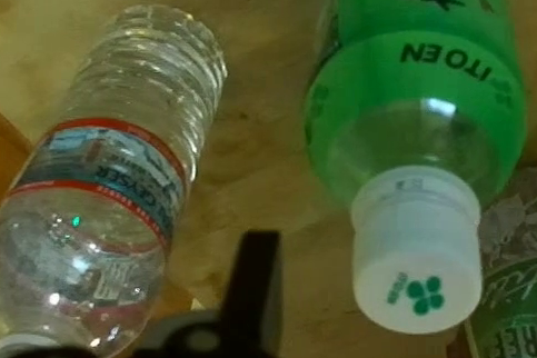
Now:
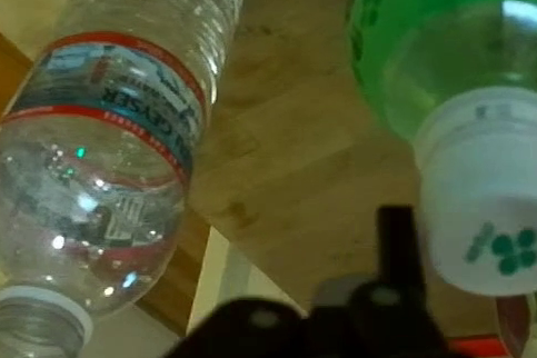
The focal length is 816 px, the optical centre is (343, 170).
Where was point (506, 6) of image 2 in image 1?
[423, 102]
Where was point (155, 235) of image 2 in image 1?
[138, 293]
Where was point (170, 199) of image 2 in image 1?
[153, 263]
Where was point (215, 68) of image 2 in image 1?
[195, 149]
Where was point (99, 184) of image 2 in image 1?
[92, 248]
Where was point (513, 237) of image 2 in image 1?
[423, 283]
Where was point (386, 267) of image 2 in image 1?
on the gripper
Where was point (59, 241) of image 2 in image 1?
[55, 298]
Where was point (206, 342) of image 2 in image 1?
on the gripper
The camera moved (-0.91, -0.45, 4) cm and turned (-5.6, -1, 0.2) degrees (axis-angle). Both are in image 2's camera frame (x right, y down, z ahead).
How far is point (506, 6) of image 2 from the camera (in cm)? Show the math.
Match in image 1: (423, 102)
Lens distortion: small
With the camera's turn undone = (423, 102) rotated by (5.6, 1, -0.2) degrees = (438, 20)
Parallax in x = 438 − 506 = -68 px
Pixels from centre = 438 − 343 = 95 px
Depth = (focal length × move right − pixels from centre × move ahead) / parallax = (816 × (-0.91) − 95 × 4) / (-68) = (-742.56 − 380) / (-68) = -1122.56 / (-68) = 16.5 cm
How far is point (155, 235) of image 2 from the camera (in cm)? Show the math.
Match in image 1: (138, 293)
Lens distortion: small
With the camera's turn undone = (138, 293) rotated by (5.6, 1, -0.2) degrees = (155, 213)
Parallax in y = 213 − 235 = -22 px
Pixels from centre = 213 − 170 = 43 px
Depth = (focal length × move down − pixels from centre × move ahead) / parallax = (816 × (-0.45) − 43 × 4) / (-22) = (-367.2 − 172) / (-22) = -539.2 / (-22) = 24.5 cm
